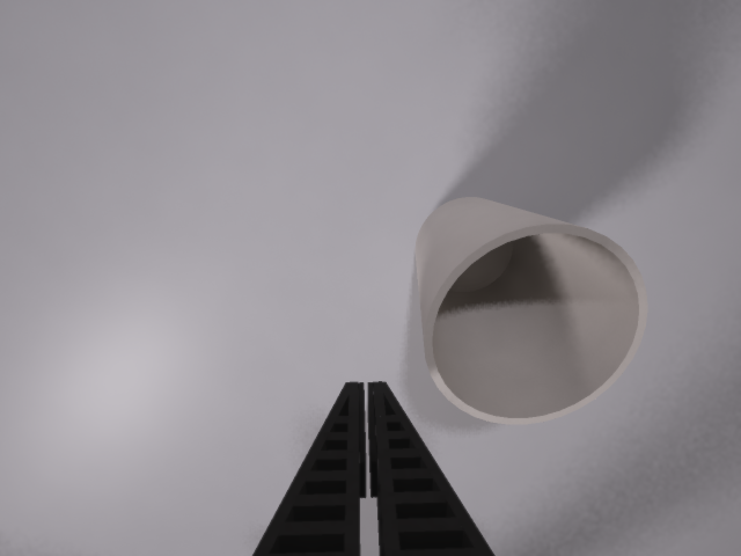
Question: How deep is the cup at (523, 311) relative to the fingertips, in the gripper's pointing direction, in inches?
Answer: 2.6 in

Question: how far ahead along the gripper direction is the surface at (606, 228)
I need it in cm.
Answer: 10.5 cm

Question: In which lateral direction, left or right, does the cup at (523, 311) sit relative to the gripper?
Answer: right

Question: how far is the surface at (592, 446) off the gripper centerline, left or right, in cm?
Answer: 15.3 cm to the right

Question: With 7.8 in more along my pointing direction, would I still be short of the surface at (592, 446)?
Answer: no

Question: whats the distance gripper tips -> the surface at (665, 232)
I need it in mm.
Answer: 198 mm

